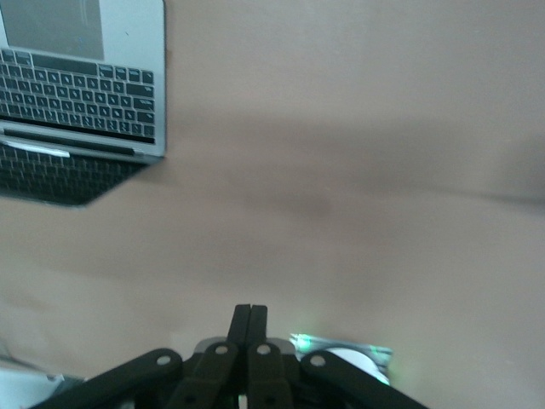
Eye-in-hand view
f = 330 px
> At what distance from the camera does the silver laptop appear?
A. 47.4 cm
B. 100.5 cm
A. 47.4 cm
